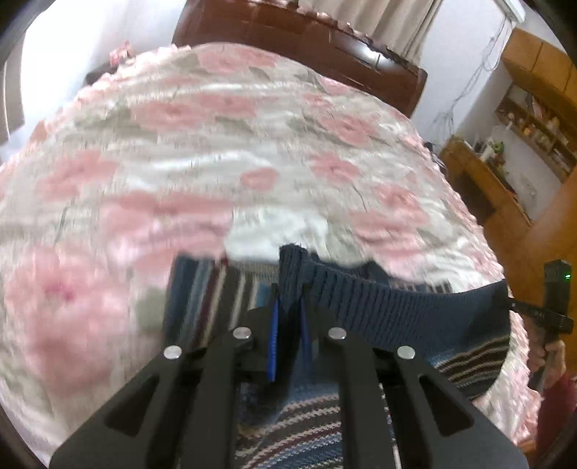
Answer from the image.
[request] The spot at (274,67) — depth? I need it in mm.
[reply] 869 mm
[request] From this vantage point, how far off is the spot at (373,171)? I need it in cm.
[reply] 66.3 cm
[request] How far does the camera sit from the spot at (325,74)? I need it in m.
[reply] 1.168 m
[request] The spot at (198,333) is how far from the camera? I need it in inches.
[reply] 8.5 in
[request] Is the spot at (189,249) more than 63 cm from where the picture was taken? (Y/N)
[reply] N
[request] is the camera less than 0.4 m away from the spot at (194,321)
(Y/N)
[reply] Y
